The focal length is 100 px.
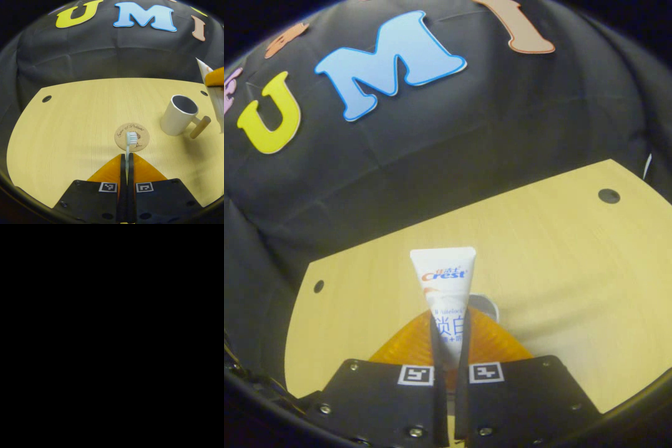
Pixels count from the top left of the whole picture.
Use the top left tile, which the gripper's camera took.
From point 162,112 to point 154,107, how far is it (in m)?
0.034

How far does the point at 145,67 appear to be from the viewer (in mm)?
539

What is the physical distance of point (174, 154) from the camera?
0.170 metres

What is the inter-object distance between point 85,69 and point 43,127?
18.00 inches

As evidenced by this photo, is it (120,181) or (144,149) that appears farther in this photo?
(144,149)

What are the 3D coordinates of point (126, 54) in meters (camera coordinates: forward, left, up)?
(0.485, -0.070, 0.382)

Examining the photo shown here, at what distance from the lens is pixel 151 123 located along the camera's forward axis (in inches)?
9.61

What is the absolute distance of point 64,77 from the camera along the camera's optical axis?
58.1 cm

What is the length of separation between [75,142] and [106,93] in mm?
227

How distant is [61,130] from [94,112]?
0.115m

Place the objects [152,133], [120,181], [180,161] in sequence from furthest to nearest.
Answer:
[152,133] > [180,161] > [120,181]

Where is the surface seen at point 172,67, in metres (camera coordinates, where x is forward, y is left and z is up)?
(0.495, -0.377, 0.335)

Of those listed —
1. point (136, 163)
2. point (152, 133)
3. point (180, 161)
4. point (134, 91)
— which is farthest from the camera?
point (134, 91)

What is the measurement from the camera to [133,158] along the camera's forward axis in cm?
11.8

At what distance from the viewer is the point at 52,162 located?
176 millimetres

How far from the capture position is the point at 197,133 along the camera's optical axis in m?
0.158

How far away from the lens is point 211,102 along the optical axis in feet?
0.943

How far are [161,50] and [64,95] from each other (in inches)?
23.68

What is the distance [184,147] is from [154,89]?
285 mm

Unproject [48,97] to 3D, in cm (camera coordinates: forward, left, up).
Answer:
(39.6, 30.3, 7.8)

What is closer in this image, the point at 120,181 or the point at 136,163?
the point at 120,181

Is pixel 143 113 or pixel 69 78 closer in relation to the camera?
pixel 143 113

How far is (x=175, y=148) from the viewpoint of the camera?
0.180 metres
